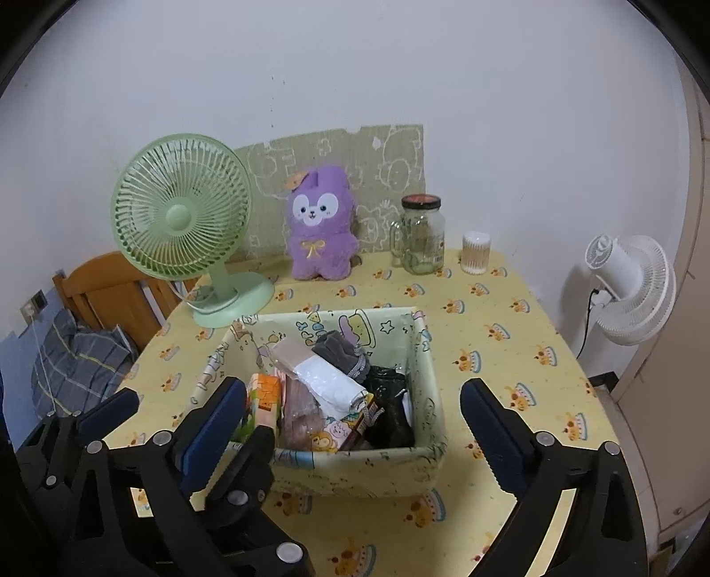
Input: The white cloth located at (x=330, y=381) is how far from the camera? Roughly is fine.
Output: It's about 213 mm away.
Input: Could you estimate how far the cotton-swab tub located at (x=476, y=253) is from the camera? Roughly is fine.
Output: I'd say 470 mm.
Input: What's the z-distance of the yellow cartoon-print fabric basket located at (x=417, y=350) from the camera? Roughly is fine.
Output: That's 230 mm.
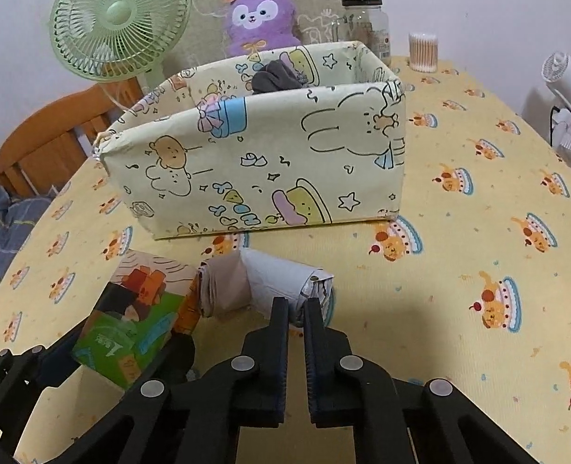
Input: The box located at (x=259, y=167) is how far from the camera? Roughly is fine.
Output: It's about 165 mm away.
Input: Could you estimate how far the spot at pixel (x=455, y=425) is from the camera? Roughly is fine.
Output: I'd say 48 mm.
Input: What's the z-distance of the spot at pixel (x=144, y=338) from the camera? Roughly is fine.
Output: That's 115 mm.
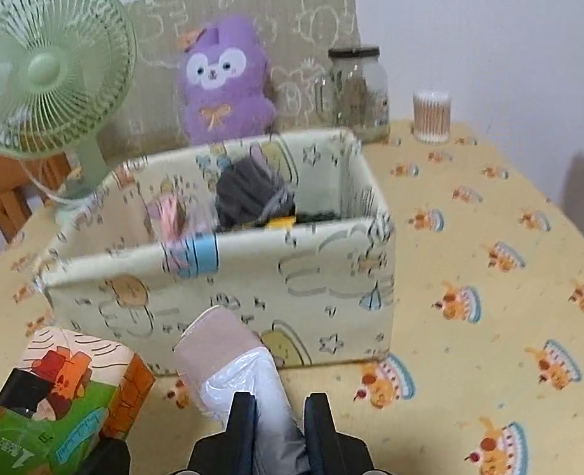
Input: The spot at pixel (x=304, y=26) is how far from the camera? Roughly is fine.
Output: It's about 566 mm away.
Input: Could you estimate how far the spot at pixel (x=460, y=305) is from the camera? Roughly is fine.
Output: I'd say 258 mm.
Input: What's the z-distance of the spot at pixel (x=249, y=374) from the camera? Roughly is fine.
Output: That's 131 mm.
